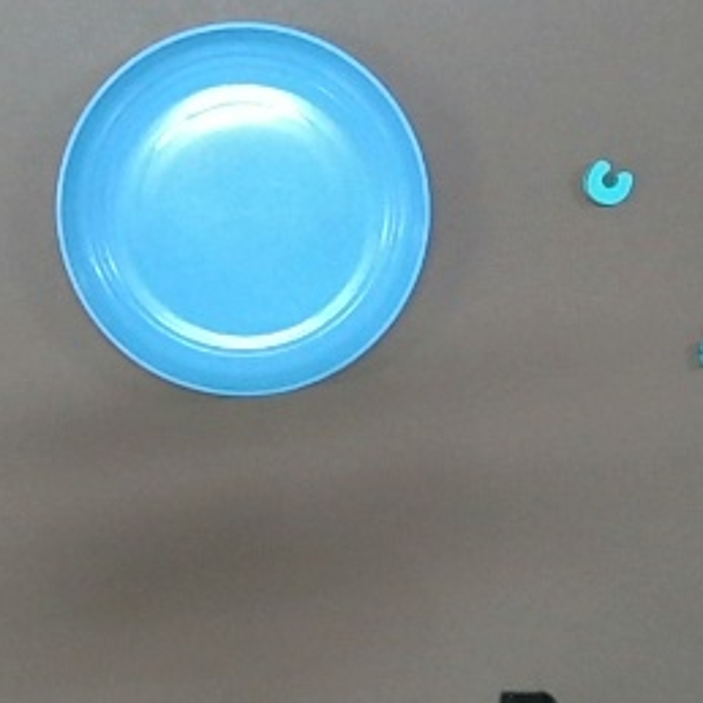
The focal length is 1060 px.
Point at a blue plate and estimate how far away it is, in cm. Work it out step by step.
Pixel: (243, 189)
Edge pixels: (58, 208), (429, 208)
Size in pixels = 429 - 58 = 371 px
Actual size ≈ 19.7 cm
Depth = focal length × actual size / size in pixels = 1060 × 19.7 / 371 = 56.3 cm
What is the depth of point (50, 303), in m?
0.59
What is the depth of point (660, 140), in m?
0.58
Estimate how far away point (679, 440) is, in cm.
61.1
